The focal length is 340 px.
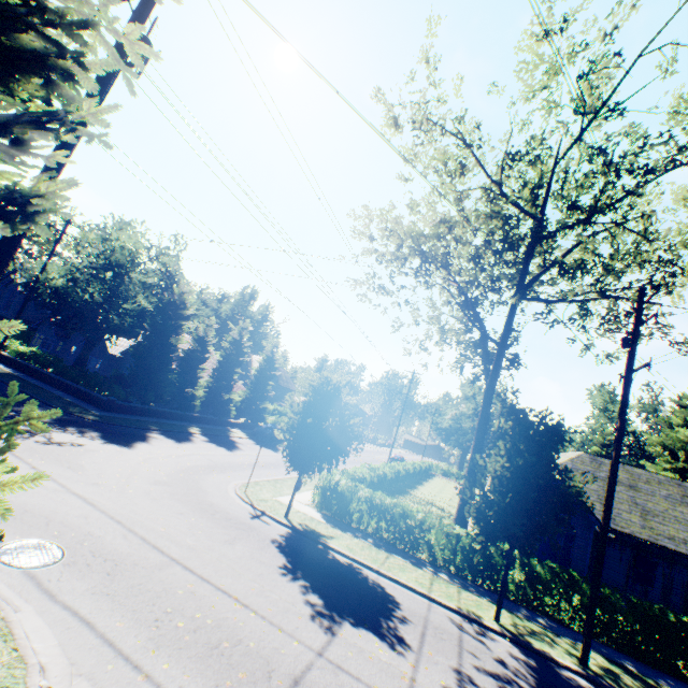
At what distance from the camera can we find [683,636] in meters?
11.9

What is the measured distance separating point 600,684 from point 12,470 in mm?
14241

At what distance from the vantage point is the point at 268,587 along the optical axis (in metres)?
8.67

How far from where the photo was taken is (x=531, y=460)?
1107cm

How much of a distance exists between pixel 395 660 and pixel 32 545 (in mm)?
8153

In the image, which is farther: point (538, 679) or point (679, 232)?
point (679, 232)

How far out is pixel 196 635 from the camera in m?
6.32

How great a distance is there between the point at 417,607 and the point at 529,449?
5960mm

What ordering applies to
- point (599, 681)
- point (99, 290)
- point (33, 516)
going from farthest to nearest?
point (99, 290)
point (599, 681)
point (33, 516)

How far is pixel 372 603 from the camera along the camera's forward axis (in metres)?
9.62

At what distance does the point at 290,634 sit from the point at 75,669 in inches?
151

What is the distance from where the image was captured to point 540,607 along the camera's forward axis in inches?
528

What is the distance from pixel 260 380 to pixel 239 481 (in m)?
23.0

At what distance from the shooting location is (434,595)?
11297mm

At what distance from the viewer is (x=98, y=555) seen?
773cm

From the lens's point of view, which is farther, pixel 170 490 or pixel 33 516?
pixel 170 490

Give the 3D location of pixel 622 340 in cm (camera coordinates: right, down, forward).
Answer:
(972, -13, 1199)

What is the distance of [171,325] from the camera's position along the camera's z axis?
1067 inches

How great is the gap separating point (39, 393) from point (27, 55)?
81.6ft

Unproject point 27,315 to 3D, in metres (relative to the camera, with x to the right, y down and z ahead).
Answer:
(-42.62, -3.84, 46.31)

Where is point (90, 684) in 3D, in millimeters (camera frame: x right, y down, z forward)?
(-3545, 4764, 4816)

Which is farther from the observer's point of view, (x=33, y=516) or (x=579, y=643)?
(x=579, y=643)

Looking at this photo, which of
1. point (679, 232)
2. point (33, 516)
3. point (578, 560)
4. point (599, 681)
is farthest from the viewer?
point (578, 560)
